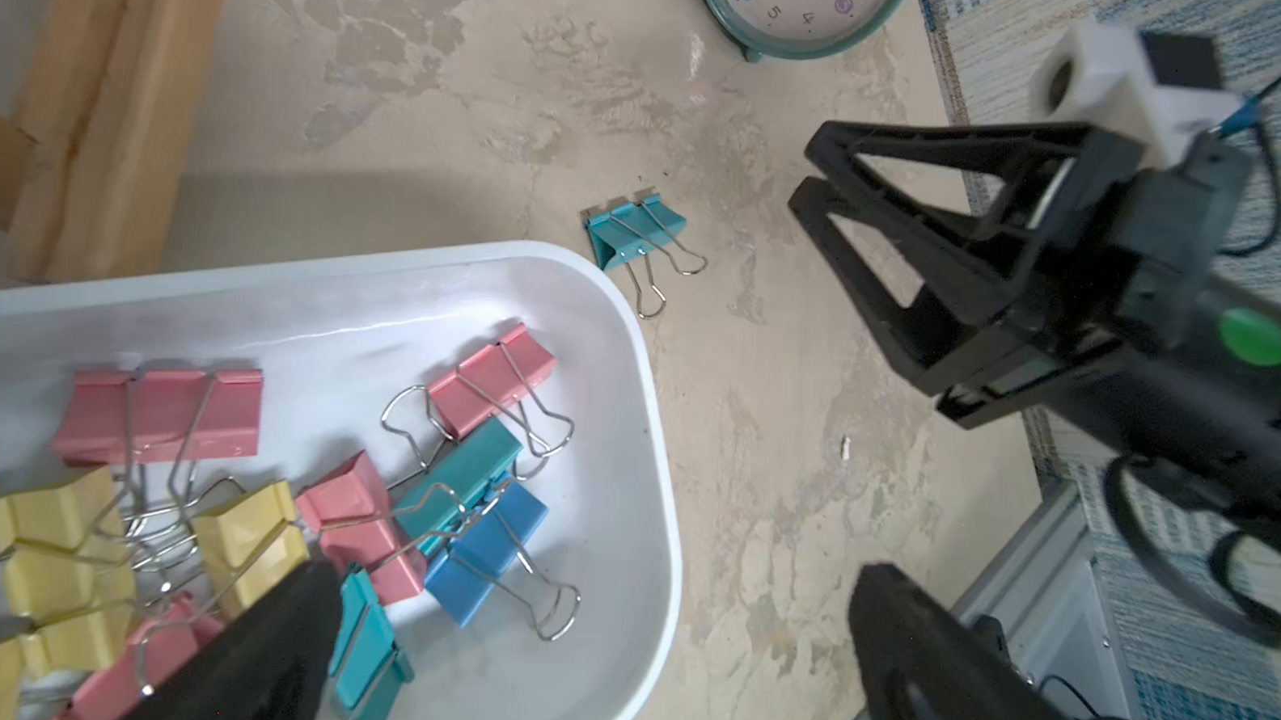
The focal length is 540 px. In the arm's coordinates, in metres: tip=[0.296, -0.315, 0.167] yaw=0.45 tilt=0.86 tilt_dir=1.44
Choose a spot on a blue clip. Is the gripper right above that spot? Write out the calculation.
Blue clip: pixel (479, 461)
Spot straight below the gripper: (416, 494)
Error right in the image ~ 0.022 m
Error up in the image ~ 0.011 m
Image right, in the arm's axes = (cos(yaw), sin(yaw)) = (cos(0.45), sin(0.45)) = (0.900, 0.435)
Image up, in the arm's axes = (-sin(yaw), cos(yaw)) = (-0.435, 0.900)
Move = error right * image right + error up * image up = 0.022 * (0.900, 0.435) + 0.011 * (-0.435, 0.900) = (0.015, 0.019) m
Goal = tip + move = (0.296, -0.315) + (0.015, 0.019) = (0.311, -0.296) m
Length of the move = sqrt(0.015**2 + 0.019**2) = 0.024 m
Lined up (within 0.02 m)? 0.024 >= 0.02, so no
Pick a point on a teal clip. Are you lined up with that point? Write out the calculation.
Teal clip: pixel (630, 225)
Spot straight below the gripper: (416, 494)
Error right in the image ~ 0.103 m
Error up in the image ~ 0.117 m
Image right, in the arm's axes = (cos(yaw), sin(yaw)) = (cos(0.45), sin(0.45)) = (0.900, 0.435)
Image up, in the arm's axes = (-sin(yaw), cos(yaw)) = (-0.435, 0.900)
Move = error right * image right + error up * image up = 0.103 * (0.900, 0.435) + 0.117 * (-0.435, 0.900) = (0.042, 0.150) m
Goal = tip + move = (0.296, -0.315) + (0.042, 0.150) = (0.338, -0.165) m
Length of the move = sqrt(0.042**2 + 0.150**2) = 0.156 m
Lined up (within 0.02 m)? 0.156 >= 0.02, so no
